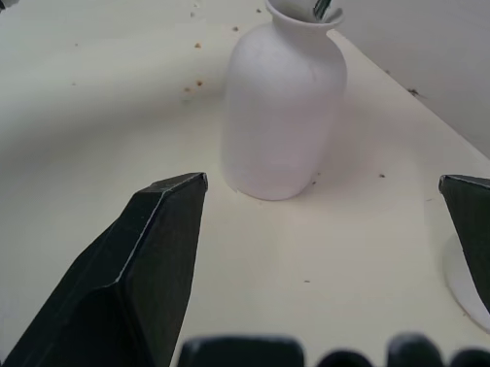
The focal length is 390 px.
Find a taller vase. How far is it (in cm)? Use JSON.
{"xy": [287, 70], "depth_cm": 22.1}
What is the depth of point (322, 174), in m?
0.332
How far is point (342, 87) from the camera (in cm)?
25.1
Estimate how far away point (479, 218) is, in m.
0.085
